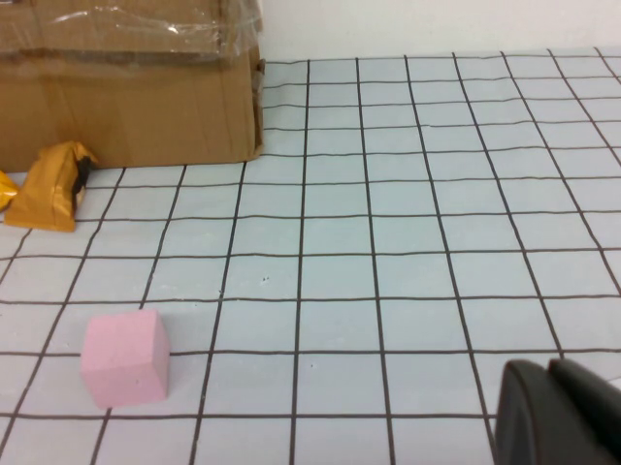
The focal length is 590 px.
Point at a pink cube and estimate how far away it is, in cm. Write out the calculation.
Position in the image: (126, 353)
Opposite edges: (119, 315), (131, 404)
Size in the image = sqrt((131 - 119)^2 + (404 - 315)^2) = 90 px
True size ≈ 5.0 cm
Distance = focal length * true size / size in the image = 590 * 5.0 / 90 = 32.8 cm
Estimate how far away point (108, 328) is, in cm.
32.5
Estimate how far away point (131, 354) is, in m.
0.31
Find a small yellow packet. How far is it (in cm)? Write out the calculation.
Position in the image: (46, 202)
Opposite edges: (38, 227), (64, 143)
Size in the image = sqrt((64 - 38)^2 + (227 - 143)^2) = 88 px
True size ≈ 6.5 cm
Distance = focal length * true size / size in the image = 590 * 6.5 / 88 = 43.6 cm
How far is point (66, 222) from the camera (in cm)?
43.0
